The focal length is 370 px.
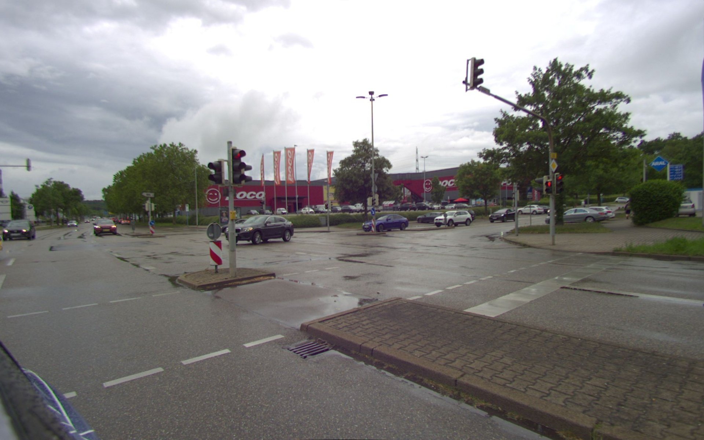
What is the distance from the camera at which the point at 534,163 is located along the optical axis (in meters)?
25.2

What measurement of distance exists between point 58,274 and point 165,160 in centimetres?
5665

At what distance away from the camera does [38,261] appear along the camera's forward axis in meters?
14.0

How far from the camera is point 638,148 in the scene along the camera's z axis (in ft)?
76.5

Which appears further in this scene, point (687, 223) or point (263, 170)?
point (263, 170)

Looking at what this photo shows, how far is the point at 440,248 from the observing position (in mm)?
15394

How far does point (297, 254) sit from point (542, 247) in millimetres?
10038

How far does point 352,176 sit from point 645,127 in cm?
2446

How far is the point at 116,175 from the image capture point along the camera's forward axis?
75.4 metres

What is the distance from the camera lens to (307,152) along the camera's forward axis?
44357 millimetres

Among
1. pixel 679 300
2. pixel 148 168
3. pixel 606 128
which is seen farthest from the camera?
pixel 148 168

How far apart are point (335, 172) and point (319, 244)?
21.8 m

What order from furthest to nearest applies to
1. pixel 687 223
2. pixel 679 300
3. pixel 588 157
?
pixel 588 157 > pixel 687 223 > pixel 679 300

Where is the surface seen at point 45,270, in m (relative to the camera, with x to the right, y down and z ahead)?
(-9.16, 1.52, 11.13)

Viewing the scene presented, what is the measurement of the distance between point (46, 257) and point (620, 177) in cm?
5086

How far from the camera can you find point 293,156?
41.9 meters

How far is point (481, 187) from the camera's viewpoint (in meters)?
56.8

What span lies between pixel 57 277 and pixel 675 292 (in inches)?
547

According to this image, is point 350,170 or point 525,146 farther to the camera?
point 350,170

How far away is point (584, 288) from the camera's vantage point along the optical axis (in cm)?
675

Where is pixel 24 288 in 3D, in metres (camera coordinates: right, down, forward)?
(-7.17, 1.51, 8.13)

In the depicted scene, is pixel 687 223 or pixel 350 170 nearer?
pixel 687 223

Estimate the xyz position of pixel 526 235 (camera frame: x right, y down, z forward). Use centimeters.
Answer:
(1030, 91, 2094)
